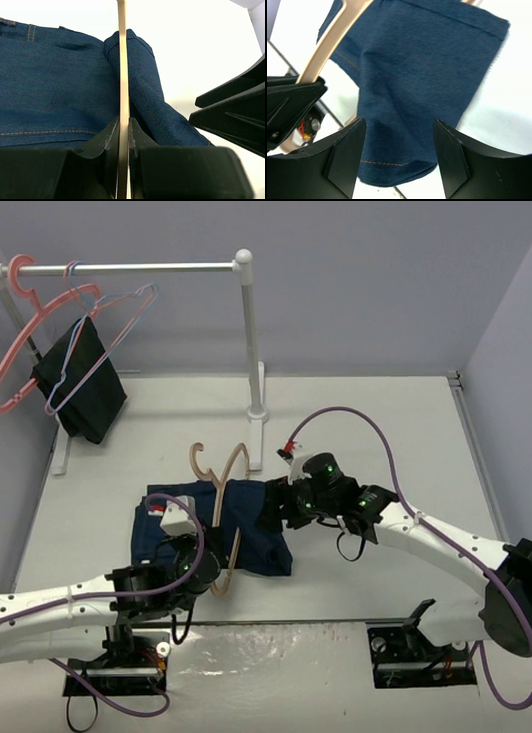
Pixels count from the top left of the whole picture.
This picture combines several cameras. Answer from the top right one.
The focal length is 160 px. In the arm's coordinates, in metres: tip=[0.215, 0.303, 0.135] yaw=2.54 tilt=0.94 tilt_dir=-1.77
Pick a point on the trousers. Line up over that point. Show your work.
Trousers: at (424, 74)
Spot straight below the gripper: (429, 112)
Error right in the image: about -0.009 m
Error up in the image: about 0.053 m
Image right, in the arm's axes = (cos(yaw), sin(yaw)) = (cos(2.54), sin(2.54)) = (-0.824, 0.566)
Image up, in the arm's axes = (-sin(yaw), cos(yaw)) = (-0.566, -0.824)
Move = error right * image right + error up * image up = -0.009 * (-0.824, 0.566) + 0.053 * (-0.566, -0.824) = (-0.023, -0.049) m
Goal = tip + move = (0.215, 0.303) + (-0.023, -0.049) = (0.192, 0.254) m
Distance to move = sqrt((-0.023)^2 + (-0.049)^2) = 0.054 m
Lined up to begin with (within 0.02 m)? 0.054 >= 0.02, so no
